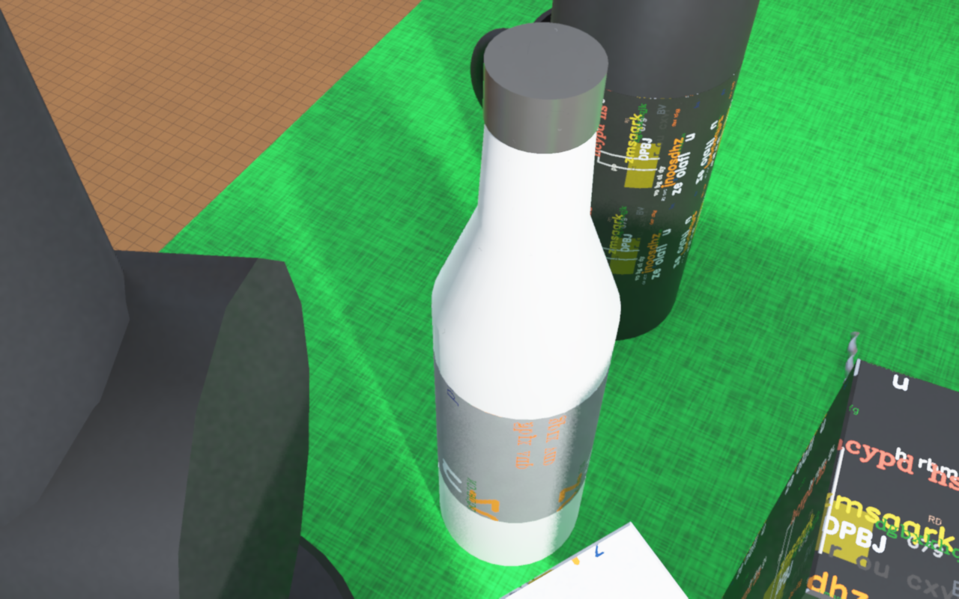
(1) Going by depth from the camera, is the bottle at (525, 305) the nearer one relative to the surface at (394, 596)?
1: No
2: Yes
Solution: 2
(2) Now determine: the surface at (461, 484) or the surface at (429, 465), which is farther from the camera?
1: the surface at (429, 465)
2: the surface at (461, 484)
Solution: 1
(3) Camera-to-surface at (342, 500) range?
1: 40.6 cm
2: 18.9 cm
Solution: 1
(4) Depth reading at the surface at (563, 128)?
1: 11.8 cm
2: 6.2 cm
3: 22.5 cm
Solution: 3
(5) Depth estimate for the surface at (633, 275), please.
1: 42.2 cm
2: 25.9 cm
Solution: 1
